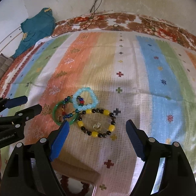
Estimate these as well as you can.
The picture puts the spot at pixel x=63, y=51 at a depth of 14.2 in.
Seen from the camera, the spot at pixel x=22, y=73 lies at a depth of 13.8 in.
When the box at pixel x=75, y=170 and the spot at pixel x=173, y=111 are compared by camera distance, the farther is the spot at pixel x=173, y=111.
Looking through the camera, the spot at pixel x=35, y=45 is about 20.3 in away.
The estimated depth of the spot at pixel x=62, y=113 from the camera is 8.7 in.
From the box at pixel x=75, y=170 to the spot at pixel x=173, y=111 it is 10.7 in.
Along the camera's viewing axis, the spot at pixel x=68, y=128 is 4.3 in out.
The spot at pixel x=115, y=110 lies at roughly 8.1 in from the camera.
